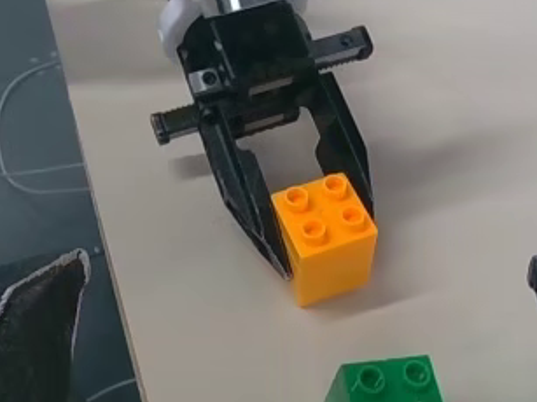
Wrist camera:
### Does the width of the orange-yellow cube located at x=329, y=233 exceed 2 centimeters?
yes

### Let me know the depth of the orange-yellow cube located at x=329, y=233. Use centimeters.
Its depth is about 25.1 centimeters.

